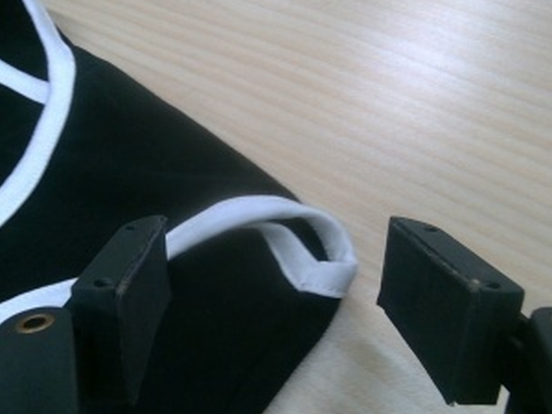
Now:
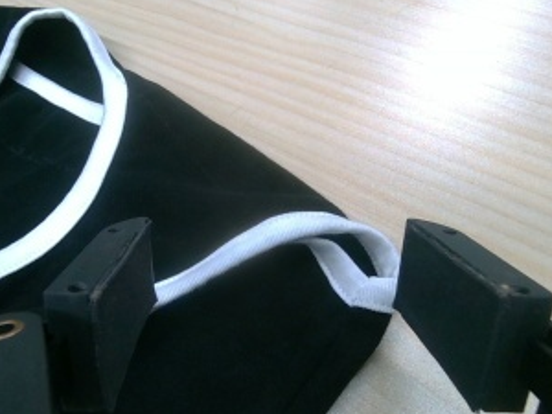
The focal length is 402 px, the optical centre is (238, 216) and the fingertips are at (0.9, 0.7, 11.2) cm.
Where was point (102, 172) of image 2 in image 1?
[46, 154]
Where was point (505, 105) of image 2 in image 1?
[458, 91]
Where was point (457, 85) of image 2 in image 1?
[413, 70]
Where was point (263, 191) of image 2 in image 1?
[215, 175]
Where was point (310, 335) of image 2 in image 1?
[259, 321]
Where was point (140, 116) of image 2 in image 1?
[89, 96]
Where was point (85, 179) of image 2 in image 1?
[28, 162]
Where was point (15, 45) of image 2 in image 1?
out of view
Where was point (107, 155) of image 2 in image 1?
[52, 137]
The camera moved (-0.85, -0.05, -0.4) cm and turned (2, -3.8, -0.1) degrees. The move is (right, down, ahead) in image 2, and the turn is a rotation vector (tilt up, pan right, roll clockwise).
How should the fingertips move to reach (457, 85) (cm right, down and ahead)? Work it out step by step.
In image 1: (413, 70)
Lens distortion: small, but there's too little parallax to triangulate reliably
Depth by eye ≈ 18.2 cm
Right of the camera = (x - centre x) · depth / focal length = (457 - 238) · 18.2 / 402 = 9.9 cm
Down from the camera = (y - centre y) · depth / focal length = (85 - 216) · 18.2 / 402 = -5.9 cm
From the fingertips = (right, down, depth) - fingertips = (9.9, -5.9, 18.2) - (0.9, 0.7, 11.2) = (9.0, -6.6, 7.0) cm
Between the fingers? no
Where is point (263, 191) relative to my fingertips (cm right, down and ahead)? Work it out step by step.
In image 1: (215, 175)
Lens distortion: small
With the camera's turn undone = (215, 175) rotated by (-2, 3.8, 0.1) degrees = (242, 189)
Disparity in x = 242 - 263 = -21 px
Pixels from centre = 242 - 238 = 4 px
Depth = (focal length · move right - pixels from centre · move ahead) / disparity = (402 · (-0.85) - 4 · (-0.4)) / (-21) = (-341.7 - (-1.6)) / (-21) = -340.1 / (-21) = 16.2 cm
Right of the camera = (x - centre x) · depth / focal length = (263 - 238) · 16.2 / 402 = 1.0 cm
Down from the camera = (y - centre y) · depth / focal length = (191 - 216) · 16.2 / 402 = -1.0 cm
From the fingertips = (right, down, depth) - fingertips = (1.0, -1.0, 16.2) - (0.9, 0.7, 11.2) = (0.1, -1.7, 5.0) cm
Between the fingers? no
